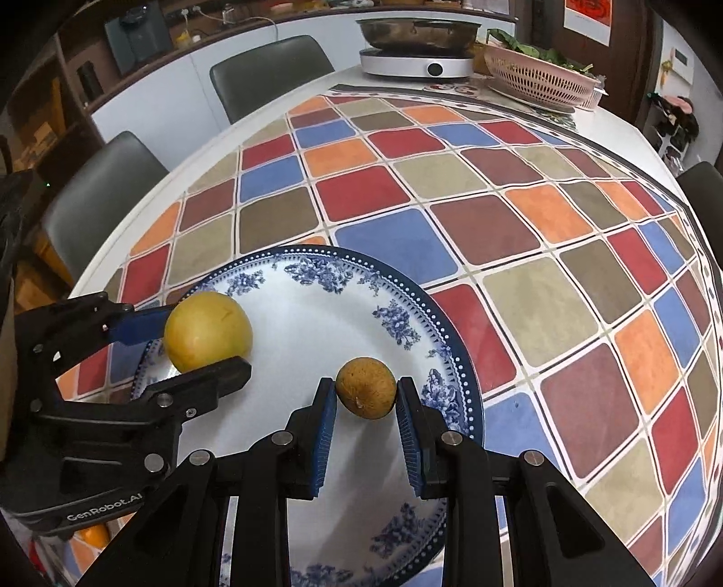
Given the point at x=465, y=468 and the point at x=354, y=488, return the one closer to the camera. -> The point at x=465, y=468.
How far does the point at x=532, y=170 lie from the point of view of this shot? (Unit: mm) -> About 226 millimetres.
Tell me how far into the scene the point at x=546, y=389 sits, measured from the camera. (Unit: mm) -> About 129 millimetres.
Which one is closer up, the point at x=531, y=421 or the point at x=196, y=455? -> The point at x=196, y=455.
